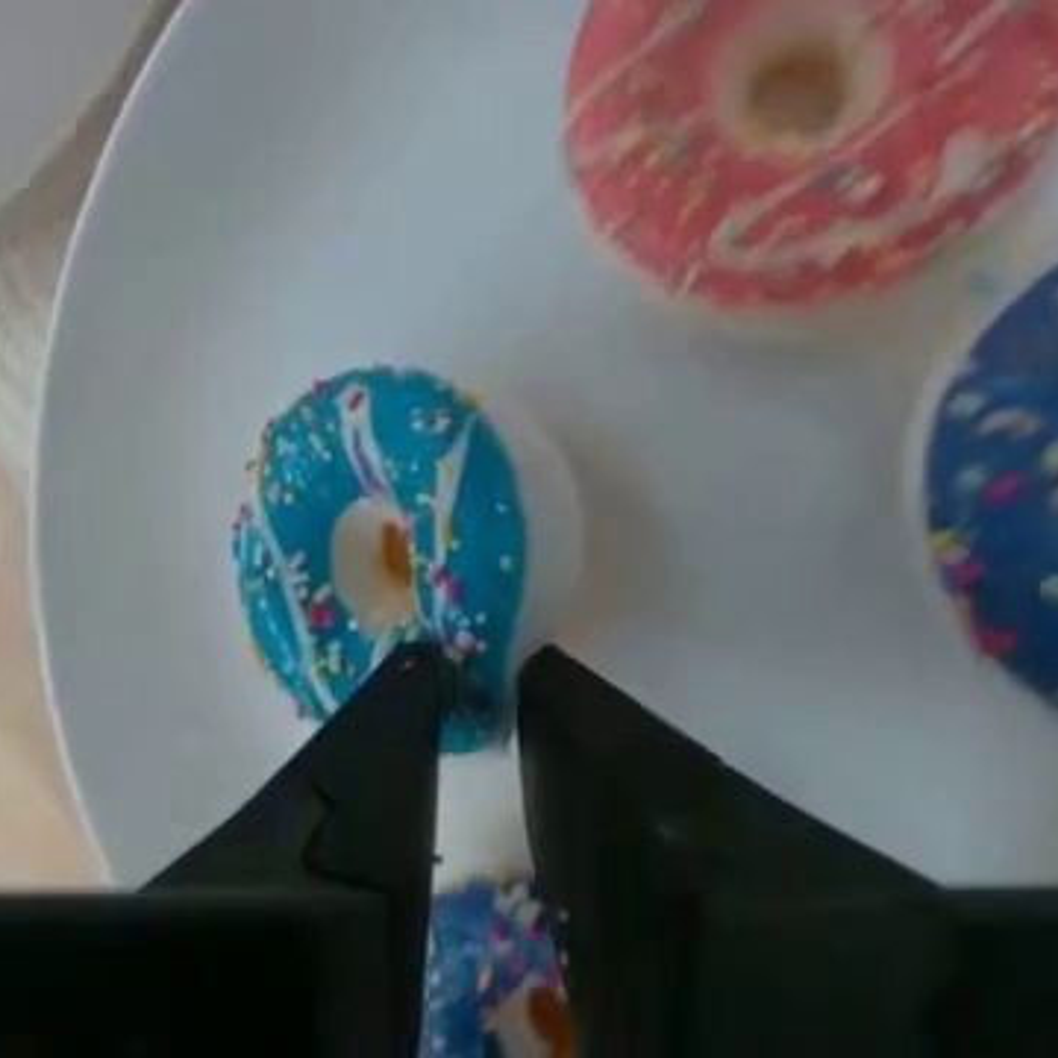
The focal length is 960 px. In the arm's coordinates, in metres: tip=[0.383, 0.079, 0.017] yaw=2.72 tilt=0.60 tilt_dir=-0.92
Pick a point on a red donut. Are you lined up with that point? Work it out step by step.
Red donut: pixel (806, 133)
Spot straight below the gripper: (494, 686)
Error right in the image ~ 0.031 m
Error up in the image ~ 0.057 m
Image right, in the arm's axes = (cos(yaw), sin(yaw)) = (cos(2.72), sin(2.72)) = (-0.912, 0.409)
Image up, in the arm's axes = (-sin(yaw), cos(yaw)) = (-0.409, -0.912)
Move = error right * image right + error up * image up = 0.031 * (-0.912, 0.409) + 0.057 * (-0.409, -0.912) = (-0.052, -0.039) m
New position = tip + move = (0.383, 0.079) + (-0.052, -0.039) = (0.331, 0.040) m
Distance to move = sqrt((-0.052)**2 + (-0.039)**2) = 0.065 m
Lined up (within 0.02 m)? 0.065 >= 0.02, so no
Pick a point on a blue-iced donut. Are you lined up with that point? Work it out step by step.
Blue-iced donut: pixel (409, 524)
Spot straight below the gripper: (494, 686)
Error right in the image ~ -0.008 m
Error up in the image ~ 0.018 m
Image right, in the arm's axes = (cos(yaw), sin(yaw)) = (cos(2.72), sin(2.72)) = (-0.912, 0.409)
Image up, in the arm's axes = (-sin(yaw), cos(yaw)) = (-0.409, -0.912)
Move = error right * image right + error up * image up = -0.008 * (-0.912, 0.409) + 0.018 * (-0.409, -0.912) = (0.000, -0.020) m
New position = tip + move = (0.383, 0.079) + (0.000, -0.020) = (0.383, 0.059) m
Distance to move = sqrt(0.000**2 + (-0.020)**2) = 0.02000 m
Lined up (within 0.02 m)? 0.02000 >= 0.02, so no
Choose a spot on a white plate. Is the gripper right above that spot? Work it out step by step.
White plate: pixel (330, 224)
Spot straight below the gripper: (494, 686)
Error right in the image ~ -0.029 m
Error up in the image ~ 0.056 m
Image right, in the arm's axes = (cos(yaw), sin(yaw)) = (cos(2.72), sin(2.72)) = (-0.912, 0.409)
Image up, in the arm's axes = (-sin(yaw), cos(yaw)) = (-0.409, -0.912)
Move = error right * image right + error up * image up = -0.029 * (-0.912, 0.409) + 0.056 * (-0.409, -0.912) = (0.004, -0.063) m
New position = tip + move = (0.383, 0.079) + (0.004, -0.063) = (0.387, 0.016) m
Distance to move = sqrt(0.004**2 + (-0.063)**2) = 0.063 m
Lined up (within 0.02 m)? 0.063 >= 0.02, so no
